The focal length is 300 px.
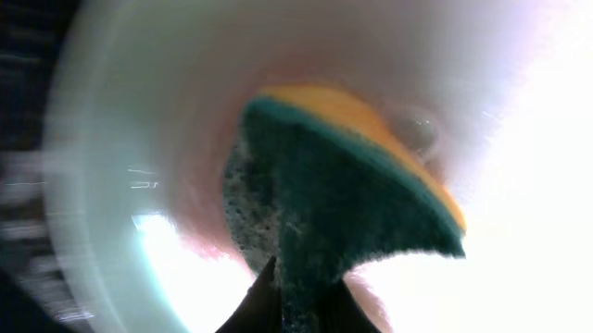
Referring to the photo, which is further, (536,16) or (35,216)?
(35,216)

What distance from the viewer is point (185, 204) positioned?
90mm

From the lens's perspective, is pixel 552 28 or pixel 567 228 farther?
pixel 567 228

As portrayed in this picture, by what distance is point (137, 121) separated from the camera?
0.271 feet

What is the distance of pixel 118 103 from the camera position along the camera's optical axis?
0.079m

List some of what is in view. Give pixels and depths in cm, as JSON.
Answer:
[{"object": "sponge", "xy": [344, 186], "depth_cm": 7.6}, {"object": "plate", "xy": [130, 231], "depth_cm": 9.4}]

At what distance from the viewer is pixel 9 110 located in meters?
0.082

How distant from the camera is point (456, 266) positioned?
96 mm

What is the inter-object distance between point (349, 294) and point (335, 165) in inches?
1.21

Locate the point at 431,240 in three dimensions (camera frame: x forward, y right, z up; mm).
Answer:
(89, 39, -22)

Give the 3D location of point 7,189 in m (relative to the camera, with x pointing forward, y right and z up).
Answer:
(0.089, -0.087, -0.007)

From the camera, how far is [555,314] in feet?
0.346

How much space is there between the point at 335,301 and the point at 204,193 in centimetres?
4.8

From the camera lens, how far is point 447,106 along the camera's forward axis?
0.081 m

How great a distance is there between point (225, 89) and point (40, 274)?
0.092 m

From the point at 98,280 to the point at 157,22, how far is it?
0.284 feet

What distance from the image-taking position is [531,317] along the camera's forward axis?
0.346 feet
